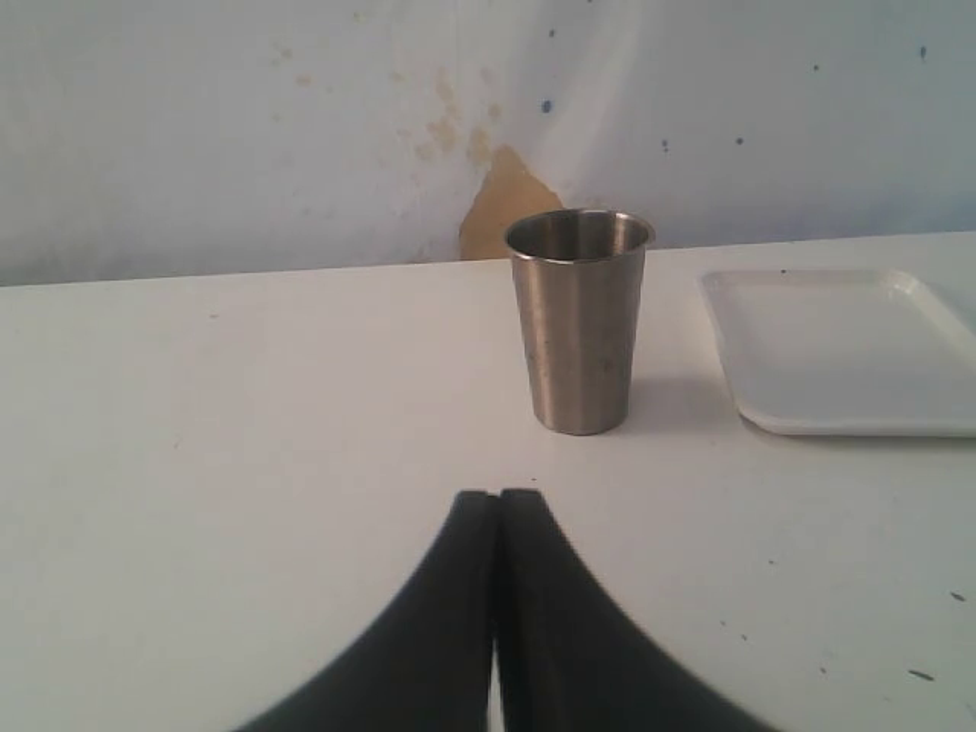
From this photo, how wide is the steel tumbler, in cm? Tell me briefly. About 6.9 centimetres, judging by the image.
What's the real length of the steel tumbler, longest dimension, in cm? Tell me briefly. 14.1 centimetres or so.
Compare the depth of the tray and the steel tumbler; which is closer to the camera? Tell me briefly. The steel tumbler is the nearer one.
